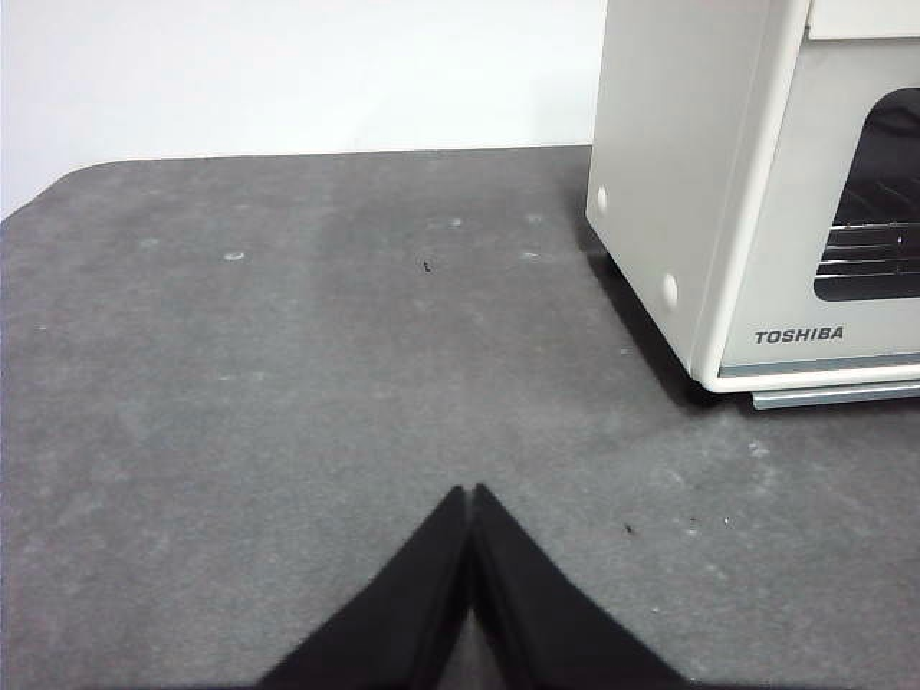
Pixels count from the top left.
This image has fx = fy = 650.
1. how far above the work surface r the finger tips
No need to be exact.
I'd estimate 12 cm.
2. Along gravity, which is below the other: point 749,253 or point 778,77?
It's point 749,253.
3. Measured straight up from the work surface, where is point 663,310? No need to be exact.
It's 4 cm up.
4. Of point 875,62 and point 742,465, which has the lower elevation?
Point 742,465 is lower.
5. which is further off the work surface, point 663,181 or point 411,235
Point 663,181 is higher.
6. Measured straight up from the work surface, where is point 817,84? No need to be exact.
Its height is 16 cm.
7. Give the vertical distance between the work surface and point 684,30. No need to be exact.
Its height is 17 cm.
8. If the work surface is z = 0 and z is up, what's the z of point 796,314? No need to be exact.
It's 7 cm up.
